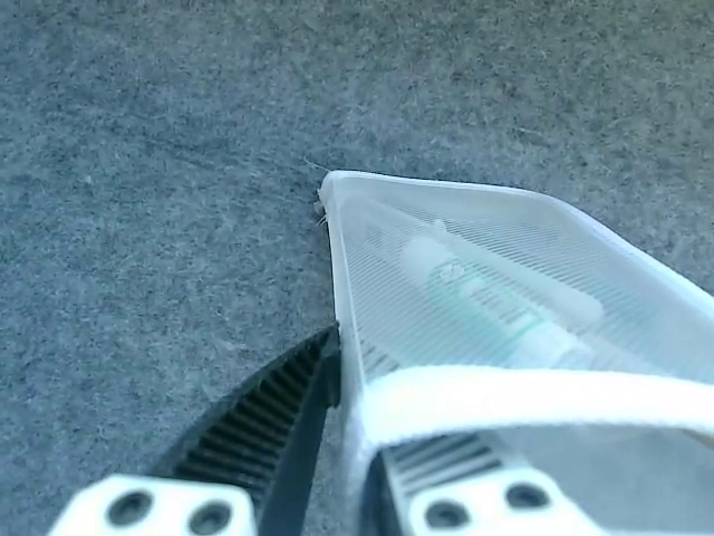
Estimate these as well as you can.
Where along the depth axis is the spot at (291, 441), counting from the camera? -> 9.5 centimeters.
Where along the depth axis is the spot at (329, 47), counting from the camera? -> 29.4 centimeters.
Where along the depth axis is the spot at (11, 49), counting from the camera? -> 28.6 centimeters.
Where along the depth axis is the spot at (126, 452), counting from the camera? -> 25.0 centimeters.
